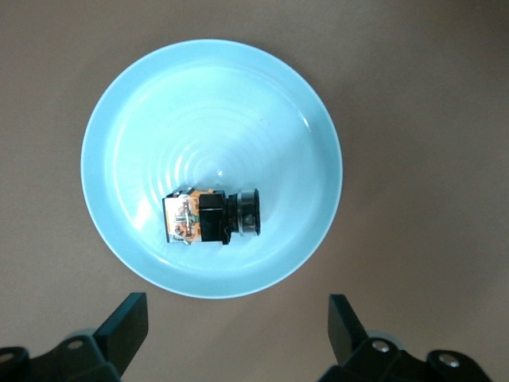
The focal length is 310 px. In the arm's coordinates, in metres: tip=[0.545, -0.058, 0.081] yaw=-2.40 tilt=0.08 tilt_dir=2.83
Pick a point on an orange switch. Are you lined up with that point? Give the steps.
Orange switch: at (210, 216)
Where the gripper would land: (240, 256)
Error right in the image ≈ -0.019 m
Error up in the image ≈ 0.039 m
Image right, in the arm's axes = (cos(yaw), sin(yaw)) = (cos(-2.40), sin(-2.40)) = (-0.737, -0.675)
Image up, in the arm's axes = (-sin(yaw), cos(yaw)) = (0.675, -0.737)
Move = error right · image right + error up · image up = -0.019 · (-0.737, -0.675) + 0.039 · (0.675, -0.737) = (0.040, -0.016) m
New position = tip + move = (0.545, -0.058) + (0.040, -0.016) = (0.585, -0.074) m
Distance to move = √(0.040² + (-0.016)²) = 0.043 m
Lined up (within 0.02 m)? 0.043 ≥ 0.02, so no
